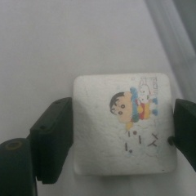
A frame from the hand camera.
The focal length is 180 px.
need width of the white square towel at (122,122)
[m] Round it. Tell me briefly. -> Width-wise, the white square towel at (122,122) comes in at 0.05 m.
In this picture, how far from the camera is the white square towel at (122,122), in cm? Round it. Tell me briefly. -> The estimated depth of the white square towel at (122,122) from the camera is 9 cm.
